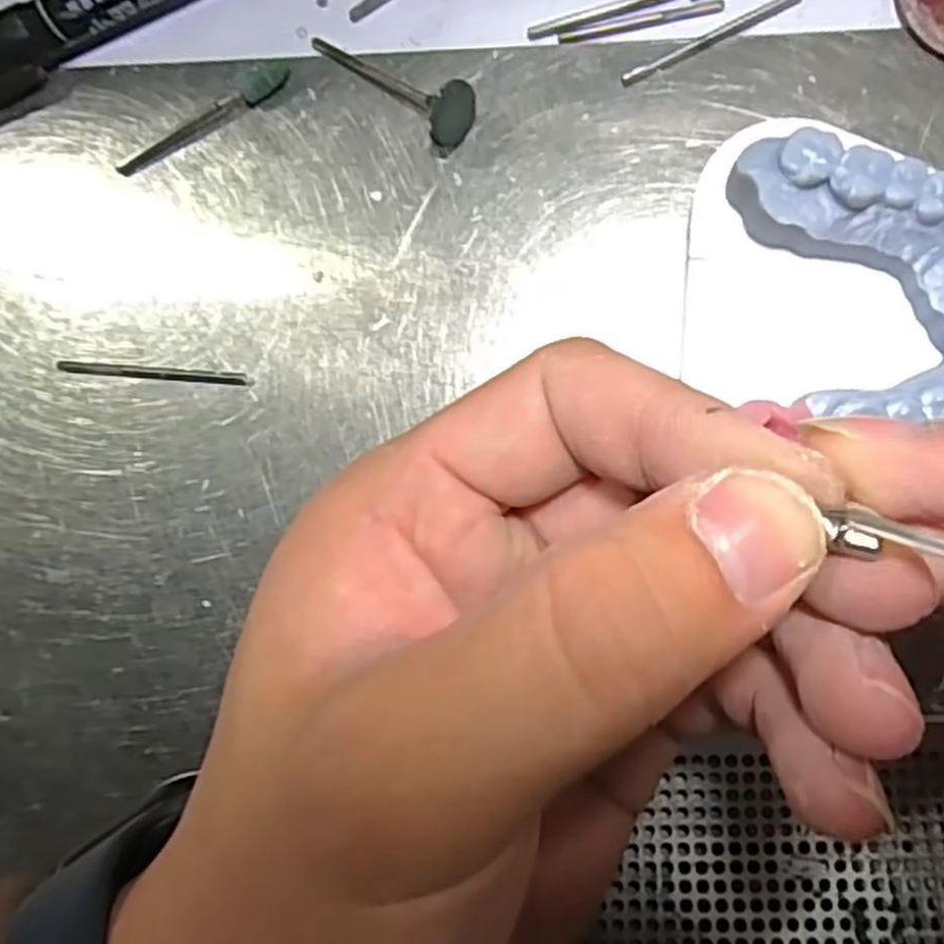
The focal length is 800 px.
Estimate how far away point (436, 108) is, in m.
0.172
